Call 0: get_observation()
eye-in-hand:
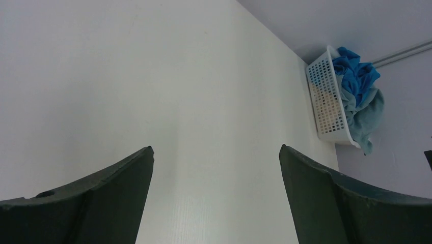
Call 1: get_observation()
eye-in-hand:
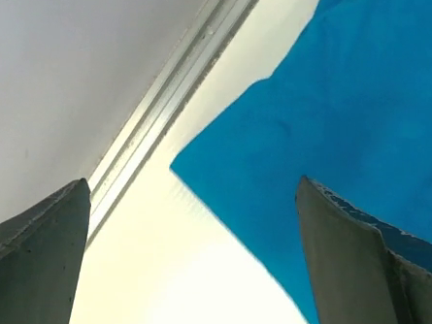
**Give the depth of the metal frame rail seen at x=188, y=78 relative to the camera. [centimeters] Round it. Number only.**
32

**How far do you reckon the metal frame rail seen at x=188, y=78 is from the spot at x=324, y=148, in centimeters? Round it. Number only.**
12

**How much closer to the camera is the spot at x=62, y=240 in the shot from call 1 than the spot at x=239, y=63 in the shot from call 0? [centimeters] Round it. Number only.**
41

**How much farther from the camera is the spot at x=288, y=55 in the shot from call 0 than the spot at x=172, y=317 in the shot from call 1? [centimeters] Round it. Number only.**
43

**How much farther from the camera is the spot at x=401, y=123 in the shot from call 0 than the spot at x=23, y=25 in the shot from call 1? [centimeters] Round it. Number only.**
53

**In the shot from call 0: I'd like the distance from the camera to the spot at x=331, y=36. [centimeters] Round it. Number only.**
74

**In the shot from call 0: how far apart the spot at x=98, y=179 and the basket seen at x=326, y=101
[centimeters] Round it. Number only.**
76

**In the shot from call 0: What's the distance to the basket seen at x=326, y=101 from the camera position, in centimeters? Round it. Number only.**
72

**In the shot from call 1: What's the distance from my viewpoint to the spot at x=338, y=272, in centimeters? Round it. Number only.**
11

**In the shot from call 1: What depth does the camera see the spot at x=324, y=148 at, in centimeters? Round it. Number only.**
28

